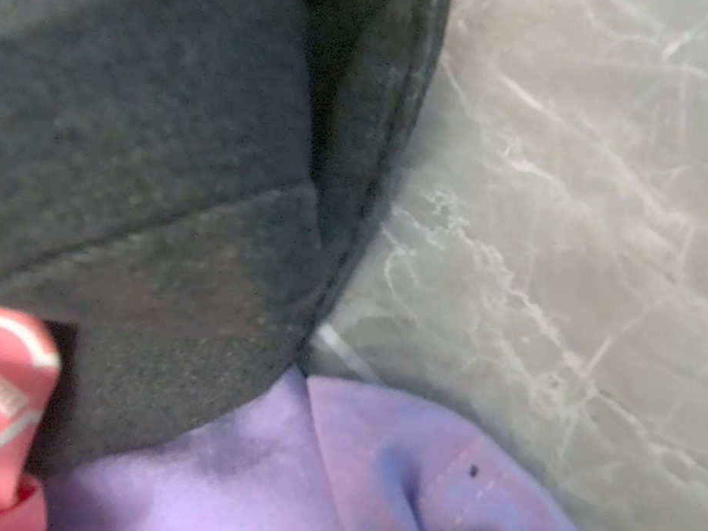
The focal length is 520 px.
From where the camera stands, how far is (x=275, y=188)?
0.238 ft

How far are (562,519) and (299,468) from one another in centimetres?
5.2

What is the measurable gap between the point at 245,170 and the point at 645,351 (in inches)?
2.91

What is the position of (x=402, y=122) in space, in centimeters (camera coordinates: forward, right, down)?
(9.7, 1.0, -2.5)

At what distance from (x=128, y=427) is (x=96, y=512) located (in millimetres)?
24

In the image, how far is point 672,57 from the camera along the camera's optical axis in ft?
0.308

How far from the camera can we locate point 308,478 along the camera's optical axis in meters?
0.107

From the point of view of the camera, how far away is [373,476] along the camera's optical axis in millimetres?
99

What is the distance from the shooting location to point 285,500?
0.353 feet

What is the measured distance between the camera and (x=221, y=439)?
0.115 meters

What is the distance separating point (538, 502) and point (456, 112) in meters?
0.075

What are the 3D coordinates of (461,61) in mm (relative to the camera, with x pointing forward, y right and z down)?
(112, 24, -42)

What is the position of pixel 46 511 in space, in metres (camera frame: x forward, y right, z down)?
(0.127, -0.068, 0.052)

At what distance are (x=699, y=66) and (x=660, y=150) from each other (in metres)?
0.017

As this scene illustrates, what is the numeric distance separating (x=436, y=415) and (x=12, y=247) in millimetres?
71

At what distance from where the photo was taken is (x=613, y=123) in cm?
9.7

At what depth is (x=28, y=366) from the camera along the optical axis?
0.356 feet

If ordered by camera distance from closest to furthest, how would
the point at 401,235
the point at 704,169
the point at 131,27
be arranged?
the point at 131,27 → the point at 704,169 → the point at 401,235

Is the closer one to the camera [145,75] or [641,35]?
[145,75]

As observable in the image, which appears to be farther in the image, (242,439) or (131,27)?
(242,439)

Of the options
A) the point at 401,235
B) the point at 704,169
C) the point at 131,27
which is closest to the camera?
the point at 131,27

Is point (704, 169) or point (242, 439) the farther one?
point (242, 439)

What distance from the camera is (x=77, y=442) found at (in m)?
0.116
